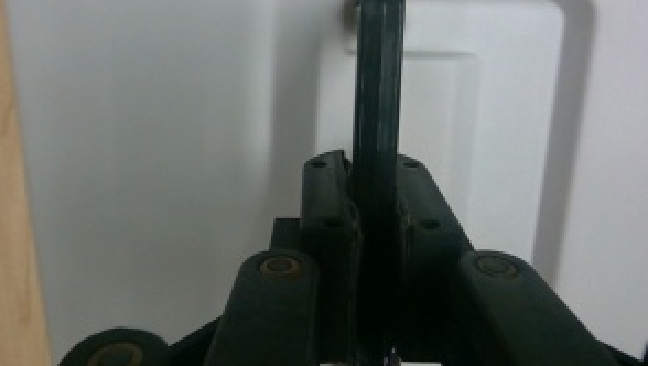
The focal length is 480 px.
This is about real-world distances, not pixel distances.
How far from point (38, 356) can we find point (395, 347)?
0.973 feet

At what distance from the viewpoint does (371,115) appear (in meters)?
0.084

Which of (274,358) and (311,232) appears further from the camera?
(311,232)

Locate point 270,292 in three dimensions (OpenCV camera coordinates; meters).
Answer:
(-0.008, 0.016, 0.068)

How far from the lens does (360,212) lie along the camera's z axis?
0.286 ft

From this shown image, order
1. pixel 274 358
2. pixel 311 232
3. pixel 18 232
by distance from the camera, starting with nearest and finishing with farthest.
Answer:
pixel 274 358 < pixel 311 232 < pixel 18 232

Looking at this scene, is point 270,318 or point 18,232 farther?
point 18,232

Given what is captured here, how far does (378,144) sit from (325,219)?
17 mm

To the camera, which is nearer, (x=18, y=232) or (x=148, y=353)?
(x=148, y=353)

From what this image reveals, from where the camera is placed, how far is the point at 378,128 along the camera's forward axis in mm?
85

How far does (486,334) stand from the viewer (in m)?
0.062

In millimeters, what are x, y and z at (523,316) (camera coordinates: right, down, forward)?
(26, 17, 63)

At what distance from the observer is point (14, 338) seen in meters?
0.291

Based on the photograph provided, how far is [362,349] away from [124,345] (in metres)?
0.043

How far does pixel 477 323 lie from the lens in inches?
2.58

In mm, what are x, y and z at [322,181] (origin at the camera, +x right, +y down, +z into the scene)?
(0, 0, 95)

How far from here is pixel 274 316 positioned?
0.208 feet

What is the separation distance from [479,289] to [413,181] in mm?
32

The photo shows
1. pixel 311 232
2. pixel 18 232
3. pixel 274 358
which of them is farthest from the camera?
pixel 18 232

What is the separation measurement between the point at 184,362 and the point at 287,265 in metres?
0.020

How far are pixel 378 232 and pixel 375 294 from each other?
1.1 cm

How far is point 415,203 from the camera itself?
0.286 feet

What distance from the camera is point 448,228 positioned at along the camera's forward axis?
3.15 inches
